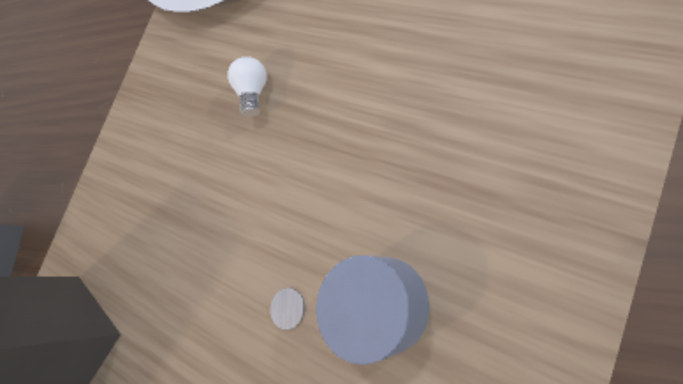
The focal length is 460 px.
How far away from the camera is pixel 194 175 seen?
319 mm

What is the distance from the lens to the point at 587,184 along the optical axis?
20.0 cm

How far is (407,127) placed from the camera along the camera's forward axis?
0.249m

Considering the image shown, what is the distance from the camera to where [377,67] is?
265 mm

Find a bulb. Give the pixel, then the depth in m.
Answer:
[247,83], 0.286 m

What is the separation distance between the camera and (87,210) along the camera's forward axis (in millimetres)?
364

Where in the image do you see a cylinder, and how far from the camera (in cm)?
[372, 309], 21.1 cm

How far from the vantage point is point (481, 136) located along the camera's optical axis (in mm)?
228

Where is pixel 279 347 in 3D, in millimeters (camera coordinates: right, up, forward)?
(-32, -83, 265)

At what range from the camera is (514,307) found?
0.208 metres

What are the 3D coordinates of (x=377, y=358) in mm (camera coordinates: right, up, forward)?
(17, -71, 206)

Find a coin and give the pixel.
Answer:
(287, 309)

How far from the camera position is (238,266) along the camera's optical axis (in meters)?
0.288
